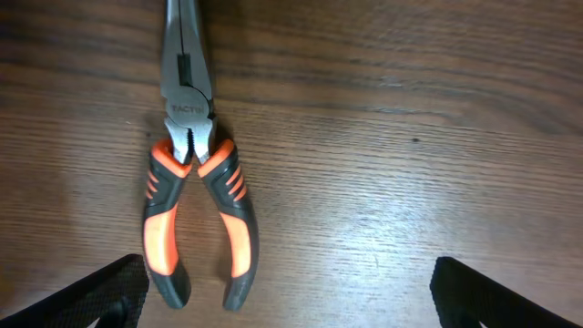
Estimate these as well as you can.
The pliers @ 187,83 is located 76mm from the end effector's fingertips.
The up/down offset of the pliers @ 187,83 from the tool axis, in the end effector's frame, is 53mm up.
